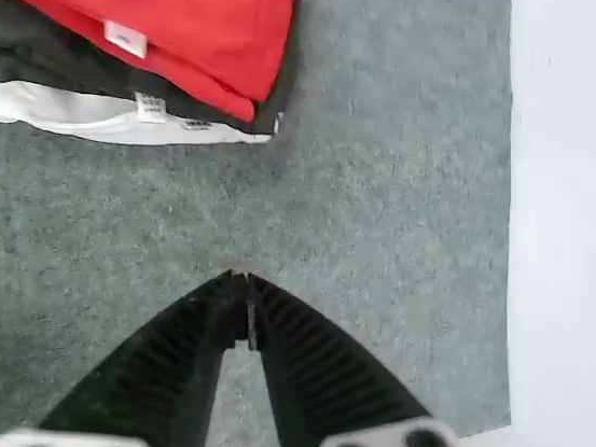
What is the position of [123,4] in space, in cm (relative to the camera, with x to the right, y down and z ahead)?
(-6.8, -8.5, 18.9)

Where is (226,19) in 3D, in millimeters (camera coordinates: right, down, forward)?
(-31, -89, 214)

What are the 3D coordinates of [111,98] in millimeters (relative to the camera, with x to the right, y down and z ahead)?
(-90, -60, 233)

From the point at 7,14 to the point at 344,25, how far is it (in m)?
0.229

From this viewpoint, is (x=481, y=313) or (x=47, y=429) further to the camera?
(x=481, y=313)

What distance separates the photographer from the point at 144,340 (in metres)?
0.103

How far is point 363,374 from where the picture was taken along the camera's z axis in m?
0.096

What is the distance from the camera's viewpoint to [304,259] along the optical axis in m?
0.337

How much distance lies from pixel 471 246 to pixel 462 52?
0.164m

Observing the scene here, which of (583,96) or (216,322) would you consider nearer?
(216,322)

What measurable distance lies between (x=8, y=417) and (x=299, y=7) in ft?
0.959

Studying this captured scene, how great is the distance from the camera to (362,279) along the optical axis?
364mm

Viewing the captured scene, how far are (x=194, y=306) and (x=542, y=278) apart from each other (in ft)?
1.332

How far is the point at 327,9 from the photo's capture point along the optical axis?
342 millimetres

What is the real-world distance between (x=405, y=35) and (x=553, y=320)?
275 millimetres

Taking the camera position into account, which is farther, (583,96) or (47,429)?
(583,96)

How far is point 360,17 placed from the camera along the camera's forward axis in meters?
0.358

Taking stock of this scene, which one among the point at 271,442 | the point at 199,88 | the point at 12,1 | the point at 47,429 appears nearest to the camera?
the point at 47,429

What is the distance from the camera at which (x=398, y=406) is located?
8.8 centimetres

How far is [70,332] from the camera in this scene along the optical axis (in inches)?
10.13

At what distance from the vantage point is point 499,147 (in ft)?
1.455

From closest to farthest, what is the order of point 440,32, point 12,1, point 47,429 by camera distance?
point 47,429 < point 12,1 < point 440,32

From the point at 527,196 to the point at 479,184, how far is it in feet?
0.188
